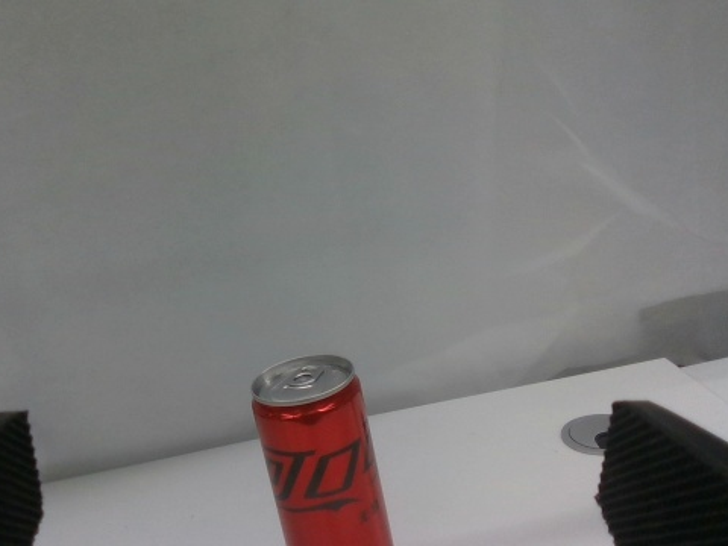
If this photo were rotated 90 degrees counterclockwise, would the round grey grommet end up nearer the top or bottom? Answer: top
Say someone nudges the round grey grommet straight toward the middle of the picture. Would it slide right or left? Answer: left
